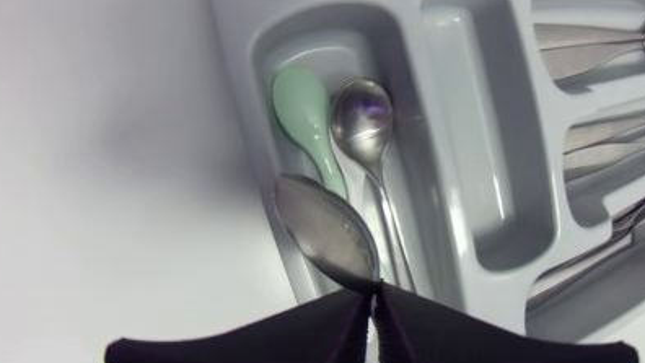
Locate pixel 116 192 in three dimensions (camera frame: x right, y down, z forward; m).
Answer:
(-0.102, 0.005, 0.163)

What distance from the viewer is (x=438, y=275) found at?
0.535 ft

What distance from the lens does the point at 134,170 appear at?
0.163m

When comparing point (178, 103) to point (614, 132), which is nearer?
point (178, 103)

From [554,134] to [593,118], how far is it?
0.084 metres

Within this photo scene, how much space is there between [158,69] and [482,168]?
16.3 centimetres

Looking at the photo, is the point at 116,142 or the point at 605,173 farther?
the point at 605,173

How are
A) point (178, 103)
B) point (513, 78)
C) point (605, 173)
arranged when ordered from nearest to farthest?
point (513, 78) → point (178, 103) → point (605, 173)

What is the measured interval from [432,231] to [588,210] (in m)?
0.088

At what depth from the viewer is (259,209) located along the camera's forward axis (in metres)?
0.171

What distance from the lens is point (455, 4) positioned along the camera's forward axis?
14.4 cm

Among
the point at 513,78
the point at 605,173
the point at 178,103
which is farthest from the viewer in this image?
the point at 605,173

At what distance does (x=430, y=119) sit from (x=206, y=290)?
131 mm

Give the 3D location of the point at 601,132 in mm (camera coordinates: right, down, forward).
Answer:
(172, -33, 182)

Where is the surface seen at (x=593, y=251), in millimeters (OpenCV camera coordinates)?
(174, 45, 190)

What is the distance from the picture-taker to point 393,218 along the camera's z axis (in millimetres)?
173

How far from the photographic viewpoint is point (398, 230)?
0.569 feet

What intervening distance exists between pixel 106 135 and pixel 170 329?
103 millimetres

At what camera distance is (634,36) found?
17.4cm

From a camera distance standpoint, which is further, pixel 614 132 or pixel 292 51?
pixel 614 132

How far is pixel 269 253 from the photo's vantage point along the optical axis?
17.4 cm

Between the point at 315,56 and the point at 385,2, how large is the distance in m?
0.045

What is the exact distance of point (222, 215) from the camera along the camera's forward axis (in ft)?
0.556
